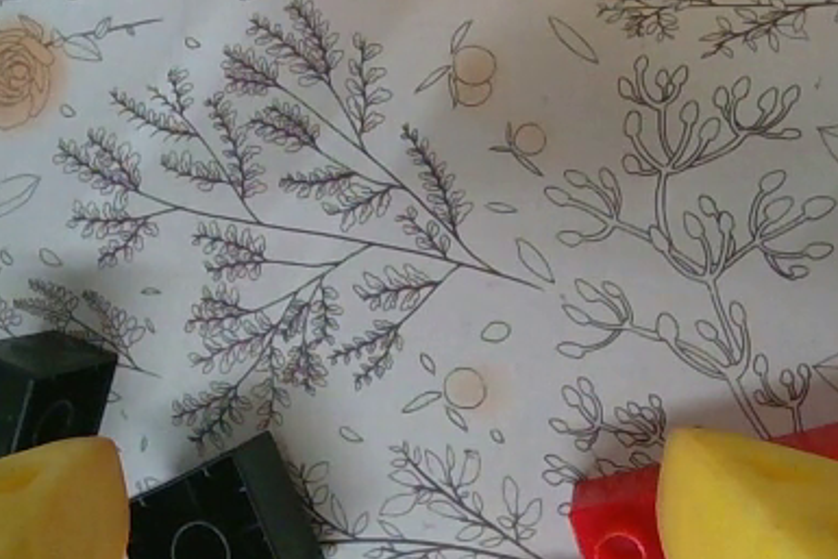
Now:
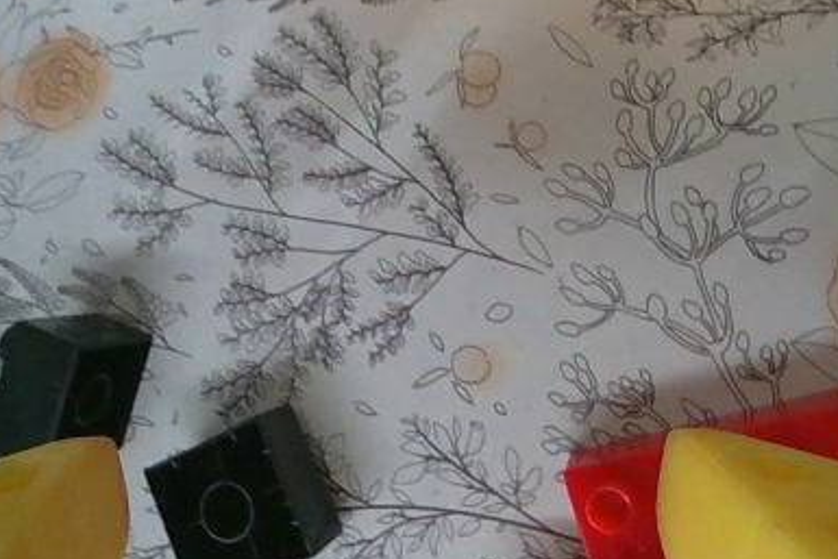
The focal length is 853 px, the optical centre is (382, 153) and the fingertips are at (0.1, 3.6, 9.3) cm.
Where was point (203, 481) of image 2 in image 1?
[175, 521]
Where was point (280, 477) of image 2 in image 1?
[258, 515]
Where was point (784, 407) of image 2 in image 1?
[806, 436]
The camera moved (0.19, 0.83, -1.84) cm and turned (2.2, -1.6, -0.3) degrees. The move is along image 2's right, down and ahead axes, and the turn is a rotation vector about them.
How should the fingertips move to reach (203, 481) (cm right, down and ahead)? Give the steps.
Match in image 1: (175, 521)
Lens distortion: small
Corrected for the turn = (175, 521) rotated by (-2.2, 1.6, 0.3) degrees = (195, 557)
Parallax in y = 557 − 481 = 76 px
Pixels from centre = 557 − 153 = 404 px
Depth = (focal length × move down − pixels from centre × move ahead) / parallax = (853 × 0.83 − 404 × (-1.84)) / 76 = (707.99 − (-743.36)) / 76 = 1451.35 / 76 = 19.1 cm
Right of the camera = (x − centre x) × depth / focal length = (203 − 382) × 19.1 / 853 = -4.0 cm
Down from the camera = (y − centre y) × depth / focal length = (481 − 153) × 19.1 / 853 = 7.3 cm
From the fingertips = (right, down, depth) − fingertips = (-4.0, 7.3, 19.1) − (0.1, 3.6, 9.3) = (-4.1, 3.7, 9.8) cm
Between the fingers? no
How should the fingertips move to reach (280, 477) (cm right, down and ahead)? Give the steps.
Match in image 1: (258, 515)
Lens distortion: small
Corrected for the turn = (258, 515) rotated by (-2.2, 1.6, 0.3) degrees = (278, 552)
Parallax in y = 552 − 477 = 75 px
Pixels from centre = 552 − 153 = 399 px
Depth = (focal length × move down − pixels from centre × move ahead) / parallax = (853 × 0.83 − 399 × (-1.84)) / 75 = (707.99 − (-734.16)) / 75 = 1442.15 / 75 = 19.2 cm
Right of the camera = (x − centre x) × depth / focal length = (280 − 382) × 19.2 / 853 = -2.3 cm
Down from the camera = (y − centre y) × depth / focal length = (477 − 153) × 19.2 / 853 = 7.3 cm
From the fingertips = (right, down, depth) − fingertips = (-2.3, 7.3, 19.2) − (0.1, 3.6, 9.3) = (-2.4, 3.7, 9.9) cm
Between the fingers? no
